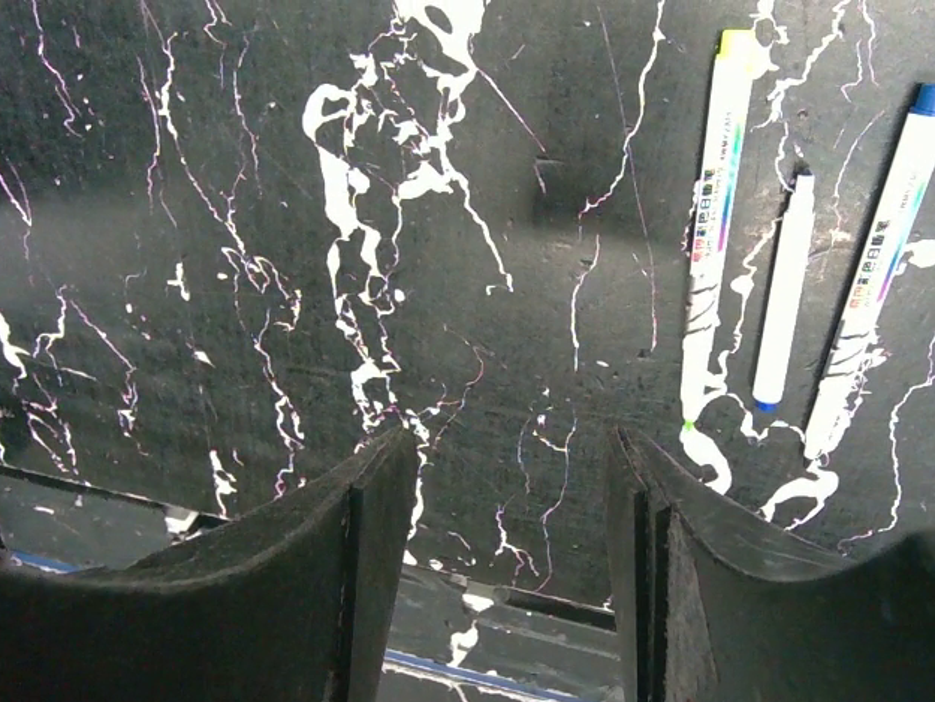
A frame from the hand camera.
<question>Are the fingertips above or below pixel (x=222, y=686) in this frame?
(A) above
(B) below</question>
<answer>(A)</answer>
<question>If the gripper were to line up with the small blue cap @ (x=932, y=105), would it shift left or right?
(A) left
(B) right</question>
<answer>(B)</answer>
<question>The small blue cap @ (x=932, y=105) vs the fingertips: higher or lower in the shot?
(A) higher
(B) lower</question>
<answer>(A)</answer>
